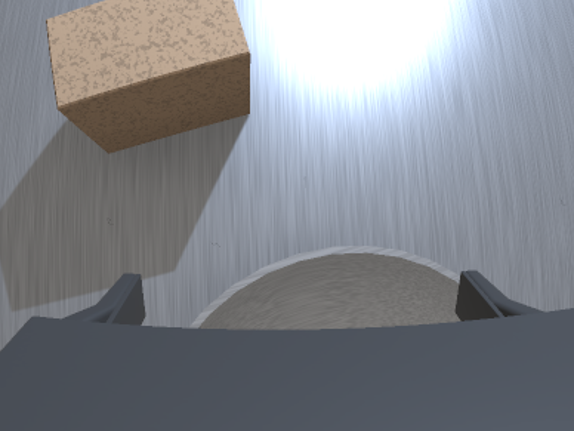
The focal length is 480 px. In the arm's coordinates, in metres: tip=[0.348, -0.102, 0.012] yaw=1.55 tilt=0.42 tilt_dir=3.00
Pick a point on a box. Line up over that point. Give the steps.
Box: pixel (151, 62)
Going straight down, the gripper lands at: (284, 287)
Gap right in the image ≈ -0.056 m
Gap up in the image ≈ 0.087 m
Image right, in the arm's axes = (cos(yaw), sin(yaw)) = (cos(1.55), sin(1.55)) = (0.021, 1.000)
Image up, in the arm's axes = (-sin(yaw), cos(yaw)) = (-1.000, 0.021)
Move = gap right * image right + gap up * image up = -0.056 * (0.021, 1.000) + 0.087 * (-1.000, 0.021) = (-0.088, -0.054) m
Target = tip + move = (0.348, -0.102) + (-0.088, -0.054) = (0.260, -0.156) m
Distance to move = sqrt((-0.088)^2 + (-0.054)^2) = 0.103 m
Lined up to begin with (within 0.02 m)? 0.103 >= 0.02, so no
